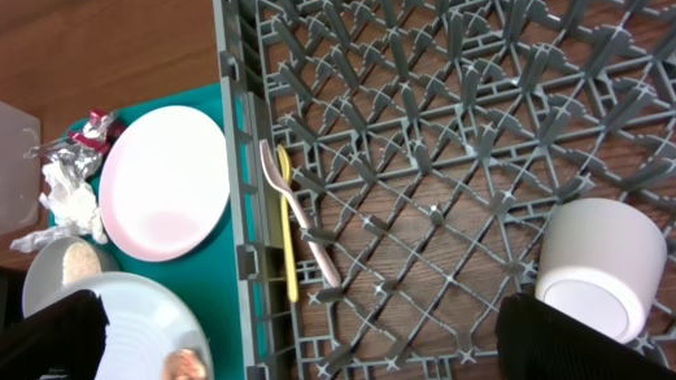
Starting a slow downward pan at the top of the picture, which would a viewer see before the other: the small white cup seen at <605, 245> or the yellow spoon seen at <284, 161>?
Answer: The yellow spoon.
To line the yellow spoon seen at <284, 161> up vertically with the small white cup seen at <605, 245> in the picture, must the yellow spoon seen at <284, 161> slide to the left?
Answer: No.
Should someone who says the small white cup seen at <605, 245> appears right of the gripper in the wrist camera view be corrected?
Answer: No.
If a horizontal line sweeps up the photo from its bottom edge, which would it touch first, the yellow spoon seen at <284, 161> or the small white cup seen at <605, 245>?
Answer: The small white cup.
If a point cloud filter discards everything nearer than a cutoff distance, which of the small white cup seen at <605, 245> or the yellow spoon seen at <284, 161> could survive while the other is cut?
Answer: The yellow spoon.
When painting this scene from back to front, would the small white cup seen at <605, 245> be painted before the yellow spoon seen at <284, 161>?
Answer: No.
